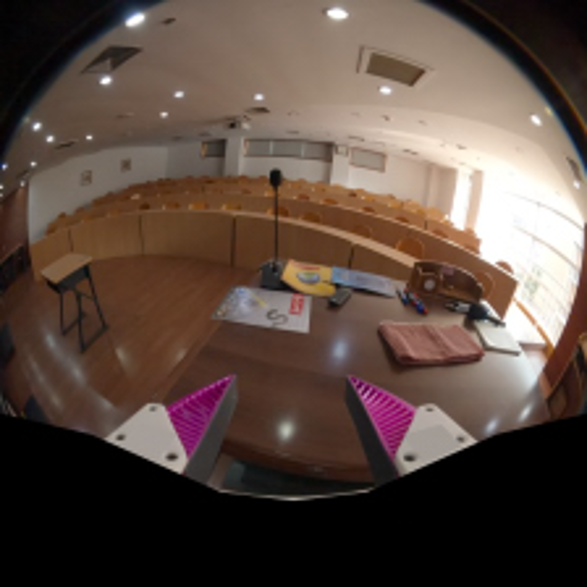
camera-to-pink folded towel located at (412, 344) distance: 58.9 centimetres
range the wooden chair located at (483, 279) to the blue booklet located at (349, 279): 205.8 centimetres
